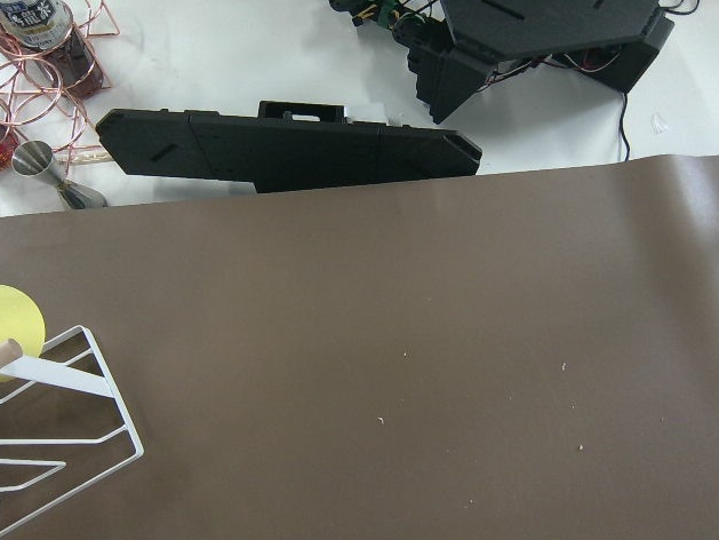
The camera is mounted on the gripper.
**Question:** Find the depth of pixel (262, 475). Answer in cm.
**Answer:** 46

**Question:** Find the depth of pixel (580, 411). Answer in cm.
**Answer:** 48

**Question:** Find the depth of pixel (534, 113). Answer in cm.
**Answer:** 70

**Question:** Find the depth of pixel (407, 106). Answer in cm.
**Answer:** 69

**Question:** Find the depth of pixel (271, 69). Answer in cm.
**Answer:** 71

